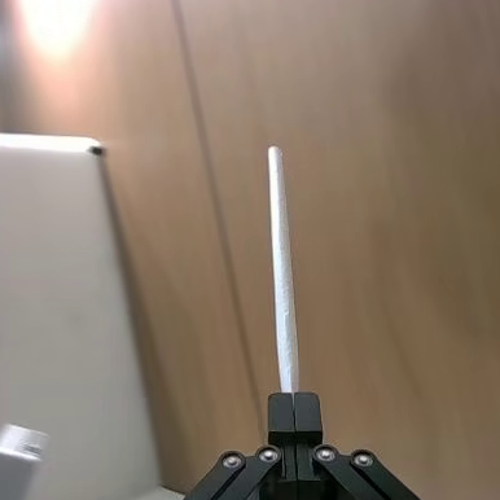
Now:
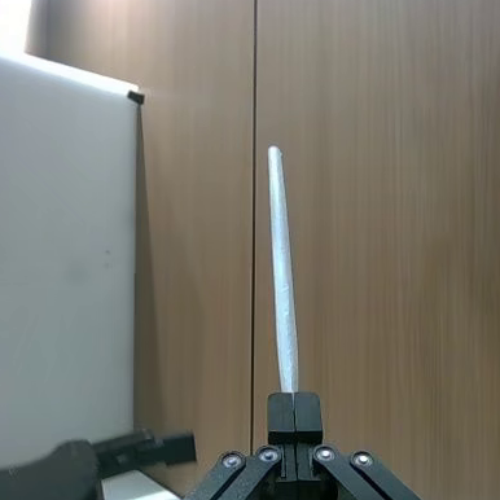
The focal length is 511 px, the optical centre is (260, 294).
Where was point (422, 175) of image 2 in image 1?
[354, 170]
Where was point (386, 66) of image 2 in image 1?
[305, 84]
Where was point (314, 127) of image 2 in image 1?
[257, 147]
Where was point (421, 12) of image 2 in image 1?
[322, 33]
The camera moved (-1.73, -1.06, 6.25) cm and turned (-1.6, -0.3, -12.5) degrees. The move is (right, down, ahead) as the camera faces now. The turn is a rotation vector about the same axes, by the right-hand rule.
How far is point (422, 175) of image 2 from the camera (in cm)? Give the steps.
Match in image 1: (354, 170)
Lens distortion: small
Corrected for the turn = (354, 170) rotated by (1.6, 0.3, 12.5) degrees = (384, 179)
Shift in x = 384 - 422 = -38 px
Pixels from centre = 384 - 260 = 124 px
Depth = (focal length × move right - pixels from centre × move ahead) / shift = (511 × (-1.73) - 124 × 6.25) / (-38) = (-884.03 - 775) / (-38) = -1659.03 / (-38) = 43.7 cm
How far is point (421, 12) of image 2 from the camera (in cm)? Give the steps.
Match in image 1: (322, 33)
Lens distortion: small
Corrected for the turn = (322, 33) rotated by (1.6, 0.3, 12.5) degrees = (383, 35)
Shift in x = 383 - 421 = -38 px
Pixels from centre = 383 - 260 = 123 px
Depth = (focal length × move right - pixels from centre × move ahead) / shift = (511 × (-1.73) - 123 × 6.25) / (-38) = (-884.03 - 768.75) / (-38) = -1652.78 / (-38) = 43.5 cm
